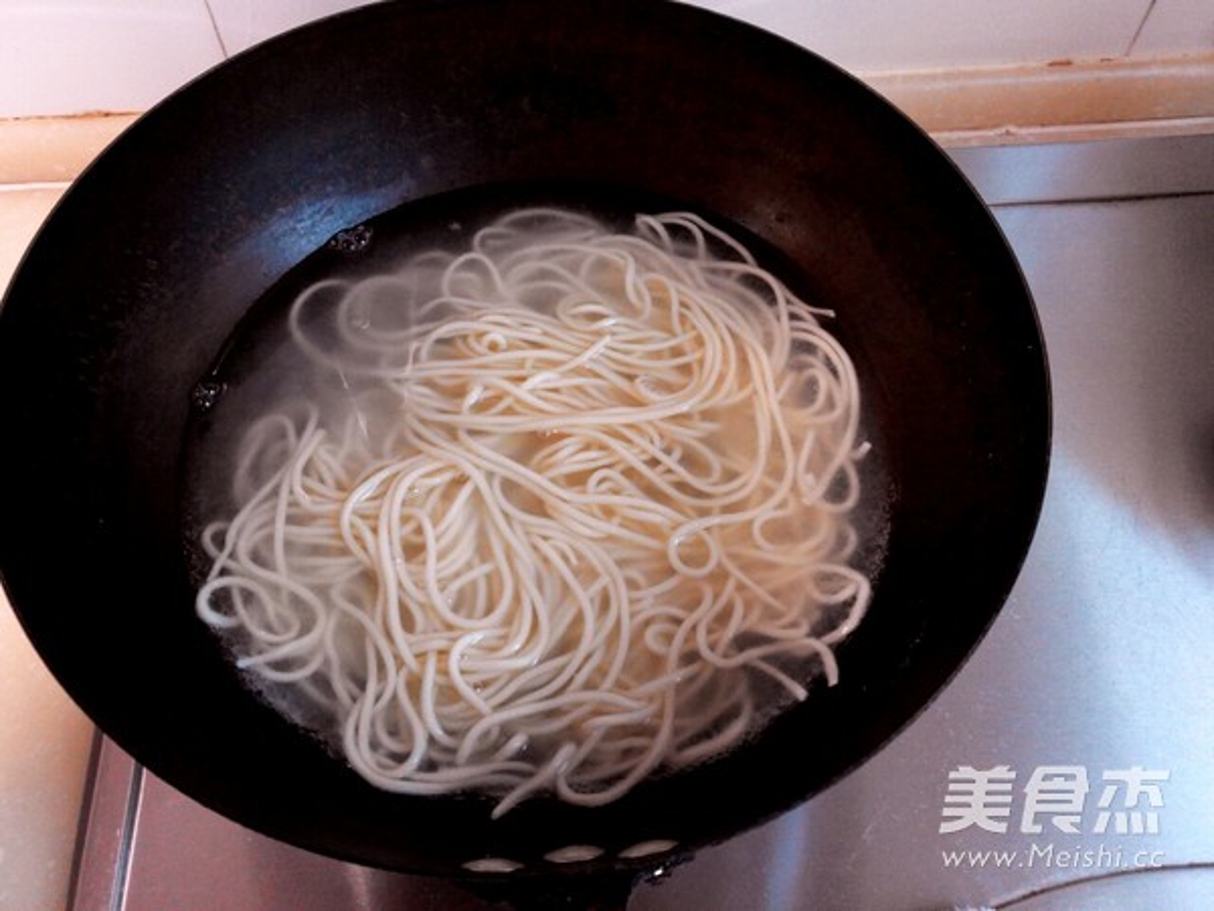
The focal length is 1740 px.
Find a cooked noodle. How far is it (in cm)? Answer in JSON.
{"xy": [551, 509], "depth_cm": 52.5}
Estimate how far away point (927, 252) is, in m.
0.53
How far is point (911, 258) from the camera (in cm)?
53.2
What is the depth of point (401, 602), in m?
0.51
